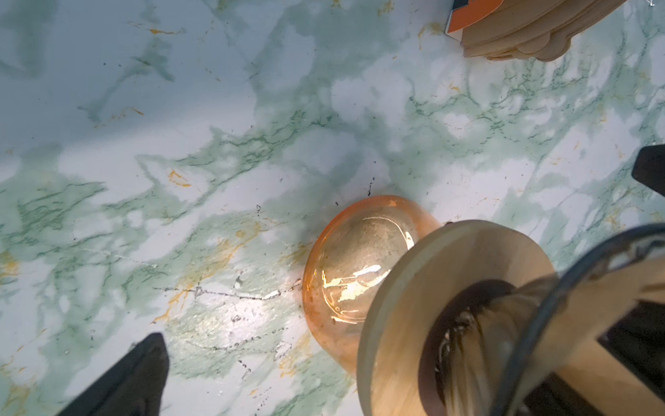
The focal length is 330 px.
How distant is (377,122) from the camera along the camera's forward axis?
0.700 feet

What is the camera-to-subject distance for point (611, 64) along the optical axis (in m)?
0.282

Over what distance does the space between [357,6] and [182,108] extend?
11.8 cm

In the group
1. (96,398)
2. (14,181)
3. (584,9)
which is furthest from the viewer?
(584,9)

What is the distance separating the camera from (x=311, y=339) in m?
0.232

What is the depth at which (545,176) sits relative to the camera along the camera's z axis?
0.918ft

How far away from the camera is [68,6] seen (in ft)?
0.468

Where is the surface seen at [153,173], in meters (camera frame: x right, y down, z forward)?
(-0.095, -0.018, 0.174)

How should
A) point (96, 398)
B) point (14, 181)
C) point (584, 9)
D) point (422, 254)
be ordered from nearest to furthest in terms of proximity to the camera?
point (96, 398) → point (422, 254) → point (14, 181) → point (584, 9)

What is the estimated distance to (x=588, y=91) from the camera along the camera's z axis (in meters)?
0.279

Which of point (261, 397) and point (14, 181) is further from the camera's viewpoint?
point (261, 397)

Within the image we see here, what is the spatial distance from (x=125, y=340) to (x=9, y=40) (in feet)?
0.491

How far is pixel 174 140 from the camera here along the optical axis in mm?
173

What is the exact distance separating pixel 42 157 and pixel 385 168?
18.9 centimetres

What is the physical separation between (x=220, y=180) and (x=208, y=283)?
0.187 feet

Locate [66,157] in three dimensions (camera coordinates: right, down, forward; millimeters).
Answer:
(-131, -24, 158)

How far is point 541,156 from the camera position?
0.897 feet

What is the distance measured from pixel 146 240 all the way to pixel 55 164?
55 millimetres

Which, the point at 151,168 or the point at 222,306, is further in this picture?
the point at 222,306

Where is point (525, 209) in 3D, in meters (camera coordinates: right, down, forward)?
(0.159, -0.001, 0.279)

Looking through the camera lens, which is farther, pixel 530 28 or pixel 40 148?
pixel 530 28

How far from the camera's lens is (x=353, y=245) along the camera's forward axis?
0.741 ft

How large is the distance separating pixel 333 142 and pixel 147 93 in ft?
0.351
